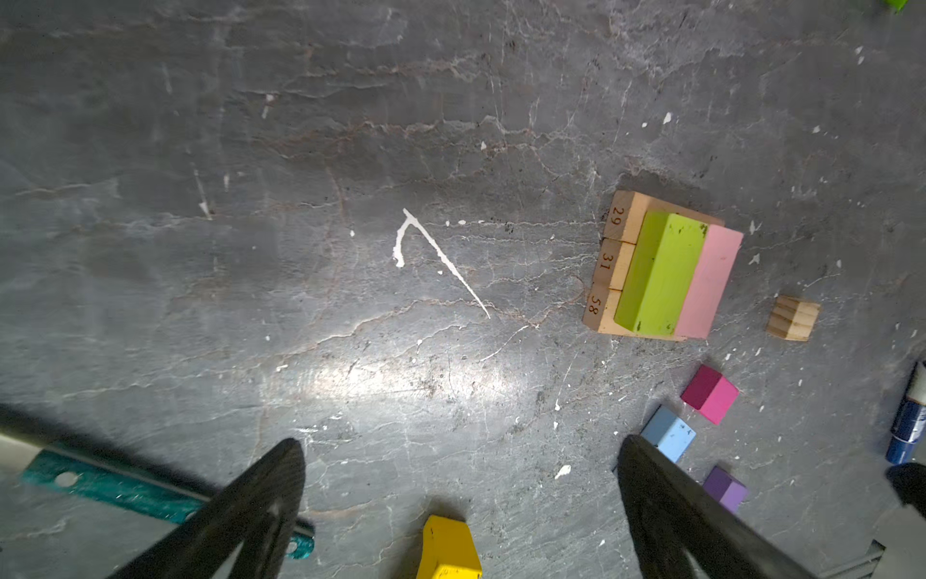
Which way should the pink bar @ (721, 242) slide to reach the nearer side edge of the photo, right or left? Right.
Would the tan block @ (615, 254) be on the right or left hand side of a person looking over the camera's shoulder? Right.
